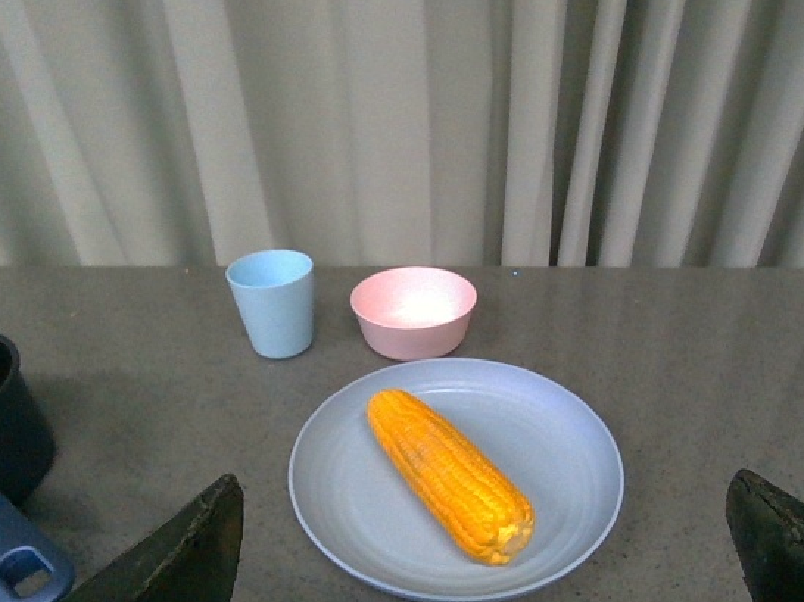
right or left: to end up in the horizontal centre of the frame, which way does the plate near <544, 437> move?
=> left
In which vertical direction, as seen in the image, should the gripper move to get farther from the corn near <466, 490>?
=> up
Could you work out how the corn near <466, 490> must move to reach the plate near <544, 437>, in terms of the camera's left/right, up/down and forward/back? In inches, please. Roughly is fine. Use signs: + is right and up and forward.
=> (3, 1, 4)
